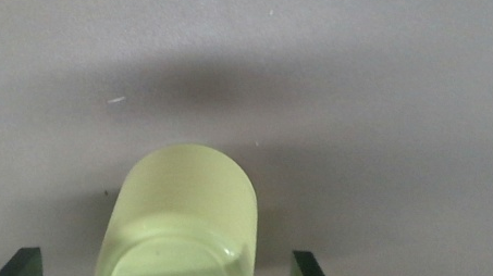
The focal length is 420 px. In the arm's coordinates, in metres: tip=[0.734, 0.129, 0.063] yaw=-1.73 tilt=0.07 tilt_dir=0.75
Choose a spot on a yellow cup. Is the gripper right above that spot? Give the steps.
Yellow cup: at (175, 265)
Where the gripper would land: (170, 260)
Gap right in the image ≈ 0.004 m
Gap up in the image ≈ 0.007 m
Image right, in the arm's axes = (cos(yaw), sin(yaw)) = (cos(-1.73), sin(-1.73)) = (-0.159, -0.987)
Image up, in the arm's axes = (-sin(yaw), cos(yaw)) = (0.987, -0.159)
Move = gap right × image right + gap up × image up = 0.004 × (-0.159, -0.987) + 0.007 × (0.987, -0.159) = (0.006, -0.005) m
Goal = tip + move = (0.734, 0.129) + (0.006, -0.005) = (0.740, 0.124) m
Length of the move = √(0.006² + (-0.005)²) = 0.008 m
Lined up (within 0.02 m)? 0.008 < 0.02, so yes
